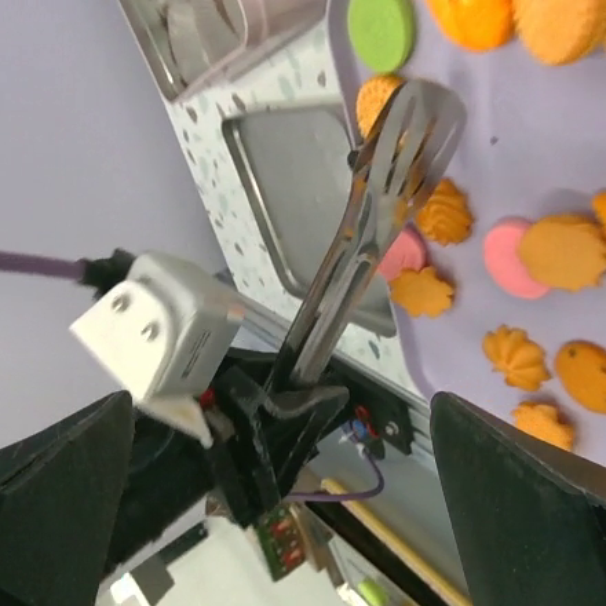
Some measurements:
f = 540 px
> With scissors working down from the picture's top, which of the pink round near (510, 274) or the round chip cookie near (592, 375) do they reach first?
[a] the round chip cookie [b] the pink round
b
> Suppose a robot must pull the pink round, not push it, so it lines up with the image centre. Which side of the pink round should the gripper hold, right or left?
[a] left [b] right
a
> After a top-bottom mirror of this image, would the part of the lilac tray near (561, 134) sit in the left or right half?
[a] right [b] left
a
> Would nudging the pink round a little to the left in the camera's view make the gap between the pink round and the gripper smaller or larger?
[a] smaller [b] larger
a
> In an upside-down mirrored copy of this picture, flipped only top to bottom, which half holds the round chip cookie: right or left?
[a] left [b] right
b
